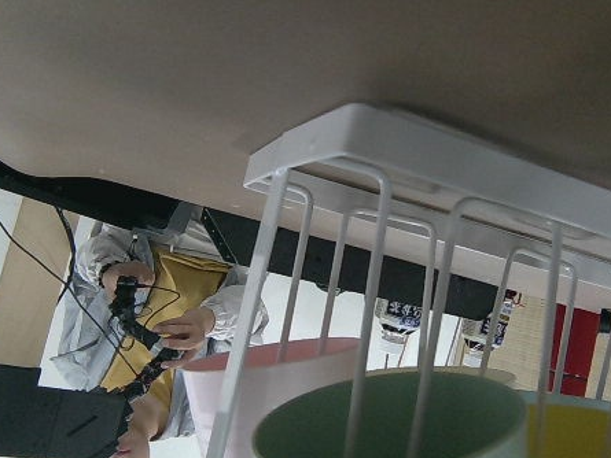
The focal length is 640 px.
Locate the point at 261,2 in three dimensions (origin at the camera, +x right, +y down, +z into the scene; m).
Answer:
(-0.008, -0.042, 0.120)

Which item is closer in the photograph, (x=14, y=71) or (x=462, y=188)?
(x=462, y=188)

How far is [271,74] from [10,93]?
161 mm

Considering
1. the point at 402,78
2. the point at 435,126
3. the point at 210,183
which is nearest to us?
the point at 402,78

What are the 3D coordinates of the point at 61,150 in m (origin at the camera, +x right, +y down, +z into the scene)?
(-0.154, -0.050, 0.418)

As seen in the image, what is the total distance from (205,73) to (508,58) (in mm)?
87

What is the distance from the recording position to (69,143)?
38.5 centimetres

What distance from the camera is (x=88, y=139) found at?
13.80 inches

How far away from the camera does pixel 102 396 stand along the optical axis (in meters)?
1.17

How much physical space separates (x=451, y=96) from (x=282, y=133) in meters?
0.09

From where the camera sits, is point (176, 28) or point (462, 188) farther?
point (462, 188)

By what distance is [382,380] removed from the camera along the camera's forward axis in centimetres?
21.3

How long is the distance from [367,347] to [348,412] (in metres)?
0.03

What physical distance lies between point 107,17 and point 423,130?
0.265 ft

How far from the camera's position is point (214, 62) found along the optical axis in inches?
6.41

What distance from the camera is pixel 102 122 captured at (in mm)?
292

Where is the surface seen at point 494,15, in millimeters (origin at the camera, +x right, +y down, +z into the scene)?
(31, -35, 102)

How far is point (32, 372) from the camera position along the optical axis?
112.3cm

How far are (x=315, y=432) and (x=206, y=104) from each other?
4.37 inches

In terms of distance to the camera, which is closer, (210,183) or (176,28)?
(176,28)

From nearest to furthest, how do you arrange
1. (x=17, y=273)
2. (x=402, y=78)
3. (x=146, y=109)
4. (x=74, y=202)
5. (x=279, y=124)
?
1. (x=402, y=78)
2. (x=279, y=124)
3. (x=146, y=109)
4. (x=74, y=202)
5. (x=17, y=273)

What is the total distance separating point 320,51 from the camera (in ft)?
0.45

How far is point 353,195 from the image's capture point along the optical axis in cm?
29.9
